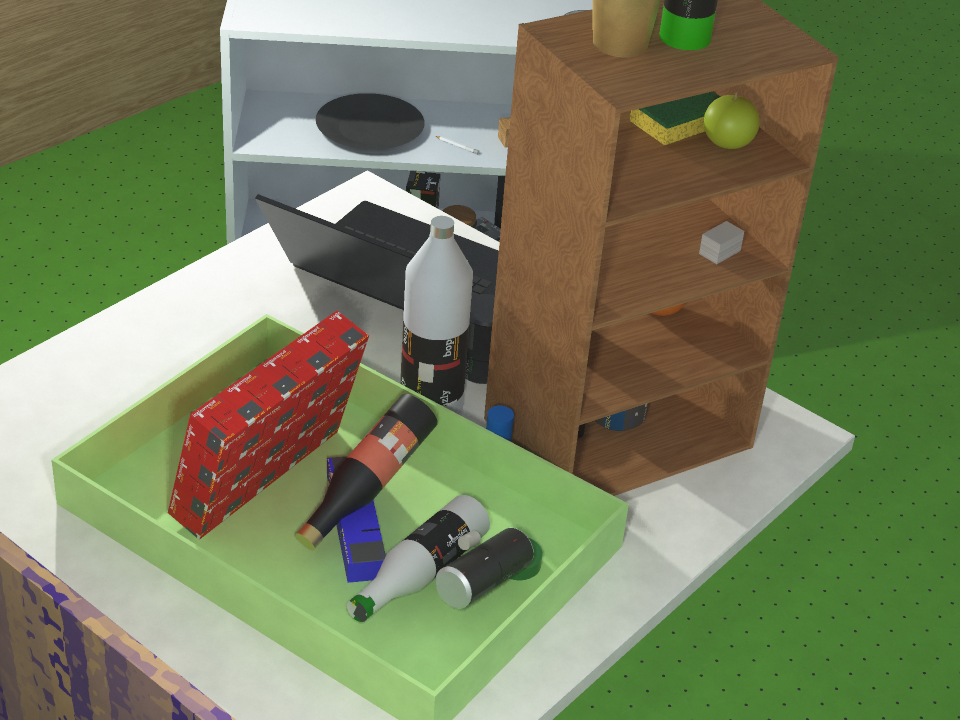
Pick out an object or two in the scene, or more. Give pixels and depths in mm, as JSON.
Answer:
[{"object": "cap", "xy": [469, 540], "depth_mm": 2087}, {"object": "bottle", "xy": [421, 555], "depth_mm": 2053}]

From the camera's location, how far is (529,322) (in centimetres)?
216.7

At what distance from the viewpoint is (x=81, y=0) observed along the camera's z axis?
442.9cm

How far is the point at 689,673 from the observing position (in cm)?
328.2

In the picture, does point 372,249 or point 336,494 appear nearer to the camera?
point 336,494

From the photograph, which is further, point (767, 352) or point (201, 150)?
point (201, 150)

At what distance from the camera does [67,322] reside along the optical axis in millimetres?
4005

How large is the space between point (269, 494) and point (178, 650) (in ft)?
0.921

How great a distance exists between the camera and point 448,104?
3.754 metres

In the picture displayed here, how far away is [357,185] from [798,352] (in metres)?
1.634

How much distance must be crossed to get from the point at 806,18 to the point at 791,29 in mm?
3590

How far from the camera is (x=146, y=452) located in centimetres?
226.2

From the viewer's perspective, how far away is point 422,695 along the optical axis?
6.201 feet

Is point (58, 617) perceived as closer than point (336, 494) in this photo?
Yes

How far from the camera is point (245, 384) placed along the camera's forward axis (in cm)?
207.0

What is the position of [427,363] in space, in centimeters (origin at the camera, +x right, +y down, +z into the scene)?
(-6.9, 0.5, 226.9)

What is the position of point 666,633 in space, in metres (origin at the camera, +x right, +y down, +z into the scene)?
(0.365, 0.536, 3.359)

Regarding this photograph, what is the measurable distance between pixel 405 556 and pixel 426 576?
0.118 ft
